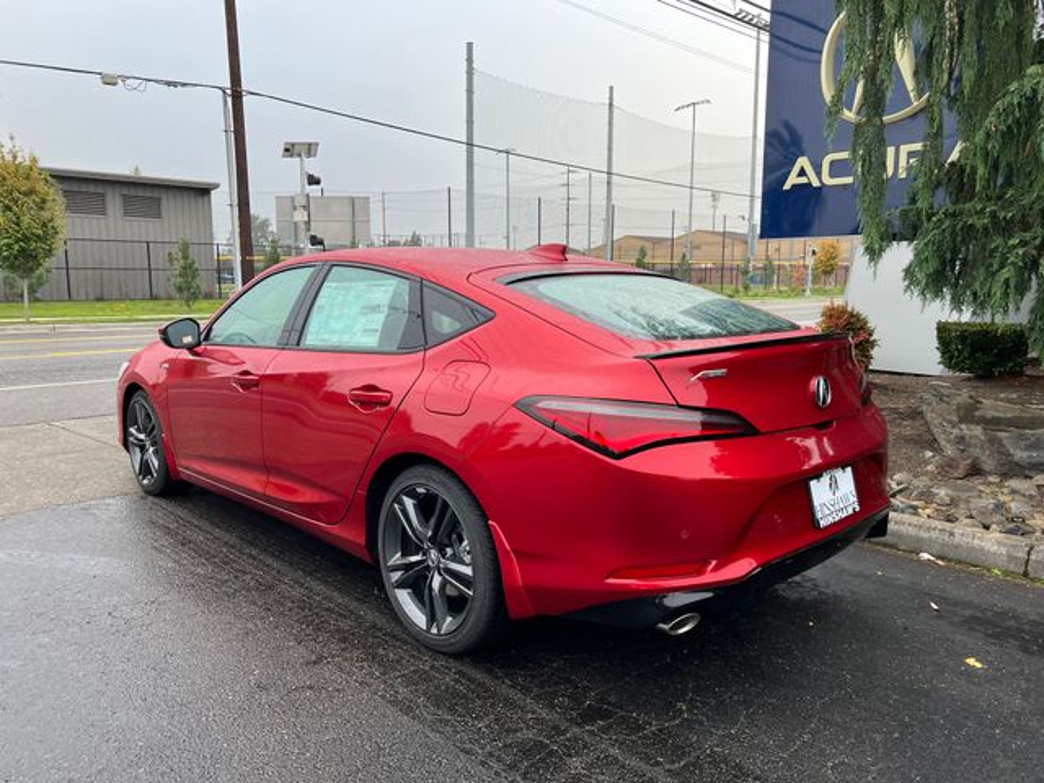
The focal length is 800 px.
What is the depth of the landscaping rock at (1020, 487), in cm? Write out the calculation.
Edges: (1007, 487), (1039, 487)
Real size ≈ 19.6 cm
Size in the image = 1039 − 1007 = 32 px
Depth = focal length × real size / size in the image = 800 × 19.6 / 32 = 490.0 cm
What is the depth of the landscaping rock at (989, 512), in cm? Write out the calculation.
Edges: (968, 512), (1004, 512)
Real size ≈ 20.1 cm
Size in the image = 1004 − 968 = 36 px
Depth = focal length × real size / size in the image = 800 × 20.1 / 36 = 446.7 cm
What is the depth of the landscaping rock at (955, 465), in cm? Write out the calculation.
Edges: (936, 467), (980, 469)
Real size ≈ 29.3 cm
Size in the image = √((980 − 936)² + (469 − 467)²) = 44 px
Depth = focal length × real size / size in the image = 800 × 29.3 / 44 = 532.7 cm
